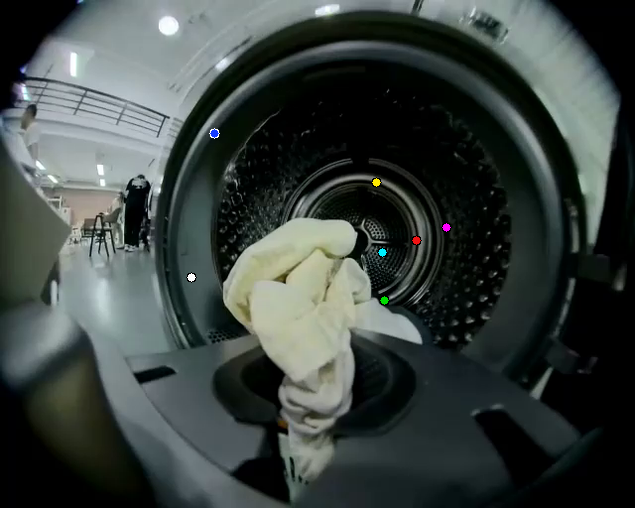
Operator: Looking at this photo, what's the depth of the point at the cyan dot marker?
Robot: around 49.8 cm
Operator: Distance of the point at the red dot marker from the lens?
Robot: around 44.4 cm
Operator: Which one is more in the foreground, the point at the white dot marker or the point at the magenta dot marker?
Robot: the point at the white dot marker
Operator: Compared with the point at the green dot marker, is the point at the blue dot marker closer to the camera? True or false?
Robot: true
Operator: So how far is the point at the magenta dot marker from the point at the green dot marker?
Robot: around 31.1 cm
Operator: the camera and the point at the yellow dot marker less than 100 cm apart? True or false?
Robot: true
